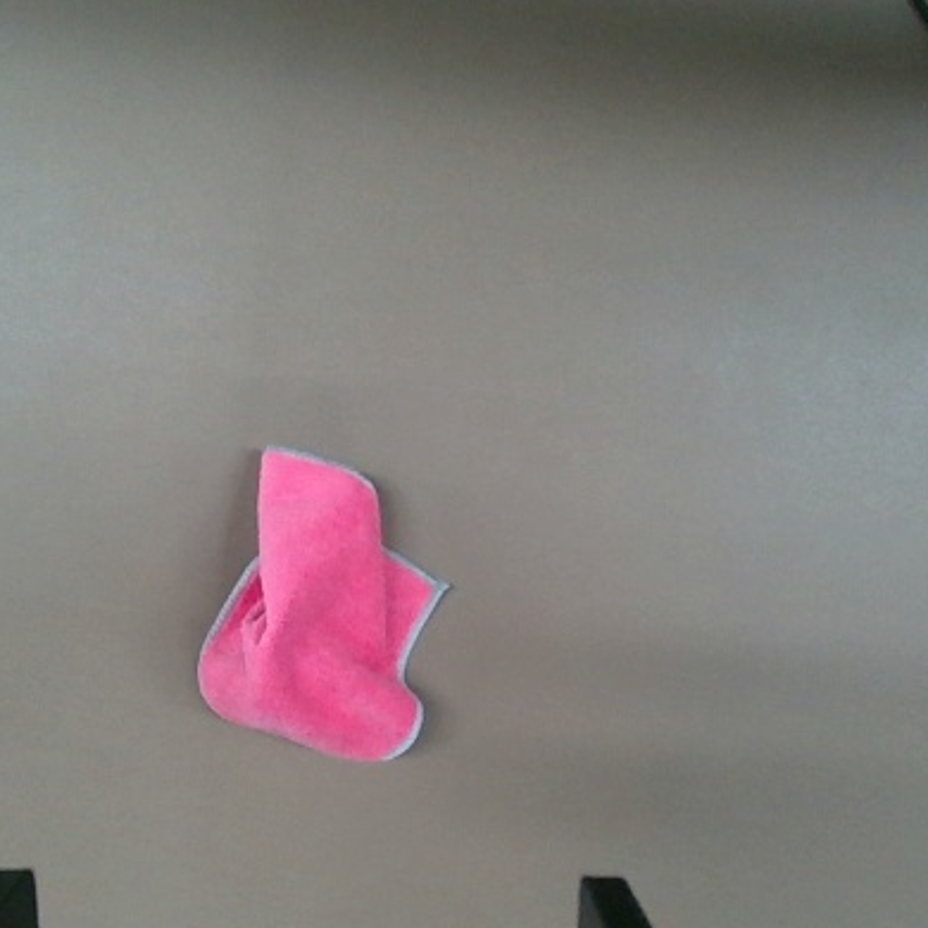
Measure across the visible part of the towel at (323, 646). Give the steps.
Physical size ≈ 16.2 cm
Edge pixels: (294, 741), (373, 489)
Size in pixels = √((373 − 294)² + (741 − 489)²) = 264 px
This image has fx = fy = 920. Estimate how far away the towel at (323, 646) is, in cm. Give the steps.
Distance = focal length × physical size ÷ size in pixels = 920 × 16.2 ÷ 264 = 56.5 cm
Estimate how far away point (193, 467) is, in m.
0.576
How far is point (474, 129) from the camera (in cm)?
54.8
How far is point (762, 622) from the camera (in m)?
0.597
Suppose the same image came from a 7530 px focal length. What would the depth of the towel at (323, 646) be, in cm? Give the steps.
Distance = focal length × physical size ÷ size in pixels = 7530 × 16.2 ÷ 264 = 462.1 cm
